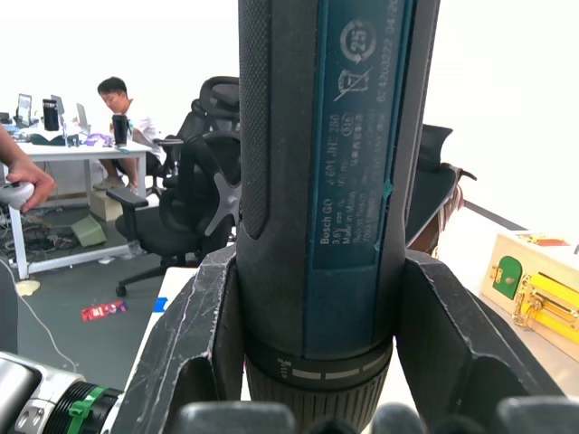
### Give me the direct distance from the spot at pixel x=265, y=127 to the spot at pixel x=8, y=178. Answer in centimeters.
77.0 cm

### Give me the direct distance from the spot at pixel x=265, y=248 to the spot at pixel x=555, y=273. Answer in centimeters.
65.5 cm

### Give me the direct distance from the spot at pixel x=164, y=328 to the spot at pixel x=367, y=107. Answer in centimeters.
5.1 cm

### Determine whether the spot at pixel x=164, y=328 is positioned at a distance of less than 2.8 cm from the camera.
no

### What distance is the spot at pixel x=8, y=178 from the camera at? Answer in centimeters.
63.6 cm

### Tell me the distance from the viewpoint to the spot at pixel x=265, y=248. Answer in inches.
2.7 in

